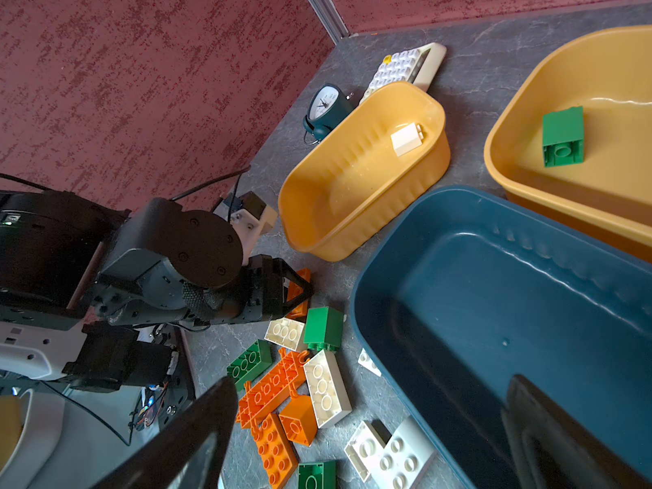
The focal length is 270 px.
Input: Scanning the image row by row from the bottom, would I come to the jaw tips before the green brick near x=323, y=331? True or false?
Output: True.
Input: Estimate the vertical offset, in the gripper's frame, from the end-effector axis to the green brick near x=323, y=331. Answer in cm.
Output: It's 13.7 cm down.
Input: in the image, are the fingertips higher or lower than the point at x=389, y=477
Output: The fingertips are higher in the image.
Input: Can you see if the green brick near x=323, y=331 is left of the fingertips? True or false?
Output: True.
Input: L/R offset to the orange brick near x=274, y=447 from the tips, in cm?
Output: Maybe 10.2 cm left.
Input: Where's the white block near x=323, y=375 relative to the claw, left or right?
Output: I'd say left.
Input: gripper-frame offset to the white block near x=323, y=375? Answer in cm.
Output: Move 4.8 cm left, 17.0 cm down and 14.3 cm forward.
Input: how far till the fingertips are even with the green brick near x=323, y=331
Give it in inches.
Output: About 6.7 in.
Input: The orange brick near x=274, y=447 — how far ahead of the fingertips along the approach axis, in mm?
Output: The orange brick near x=274, y=447: 111 mm.
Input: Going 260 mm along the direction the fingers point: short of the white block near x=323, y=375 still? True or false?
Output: False.
